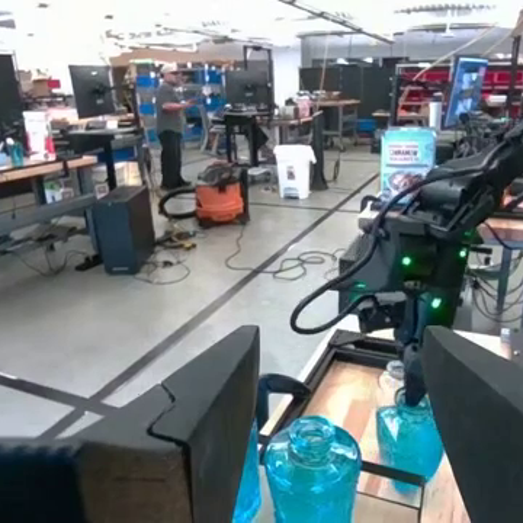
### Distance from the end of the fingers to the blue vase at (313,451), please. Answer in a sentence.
Right now, the blue vase at (313,451) is 24.1 cm from the gripper tips.

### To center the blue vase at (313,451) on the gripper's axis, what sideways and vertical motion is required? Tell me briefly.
Move 0.5 cm to the left and 17.6 cm down.

